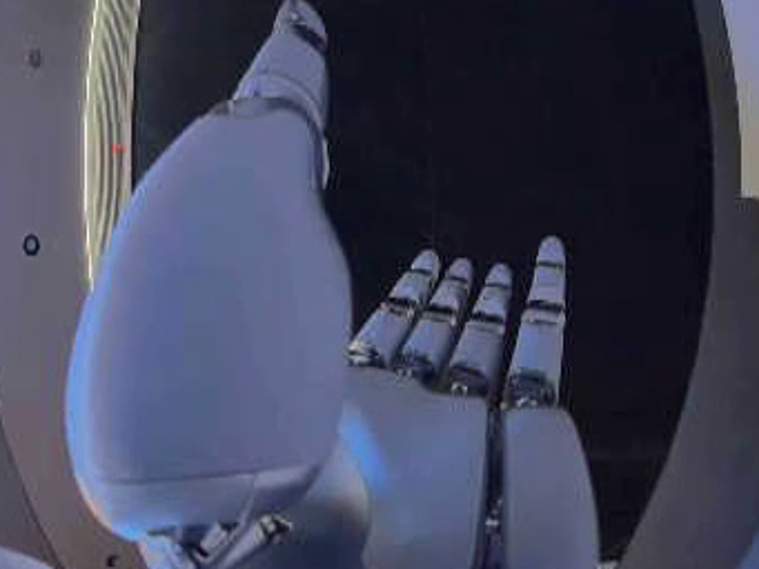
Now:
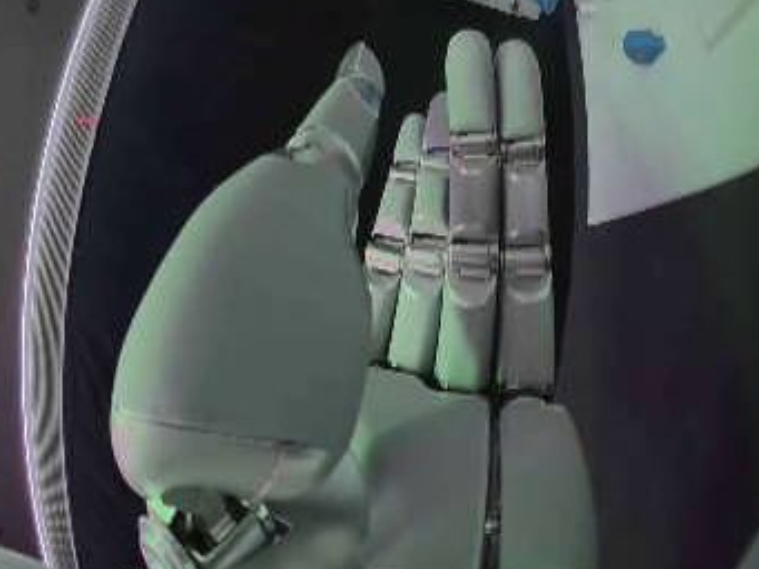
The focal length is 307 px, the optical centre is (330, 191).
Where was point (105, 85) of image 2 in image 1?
[129, 107]
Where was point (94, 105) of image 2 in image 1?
[122, 131]
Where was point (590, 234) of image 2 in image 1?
[744, 210]
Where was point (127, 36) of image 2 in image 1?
[138, 49]
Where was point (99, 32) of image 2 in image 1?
[108, 56]
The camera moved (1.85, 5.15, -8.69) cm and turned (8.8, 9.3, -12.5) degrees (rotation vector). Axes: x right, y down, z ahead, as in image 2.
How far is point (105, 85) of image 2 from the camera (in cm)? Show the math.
In image 1: (129, 107)
Lens distortion: too large to triangulate
Estimated depth ≈ 120.3 cm
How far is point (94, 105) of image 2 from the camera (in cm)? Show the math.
In image 1: (122, 131)
Lens distortion: too large to triangulate
Estimated depth ≈ 117.5 cm
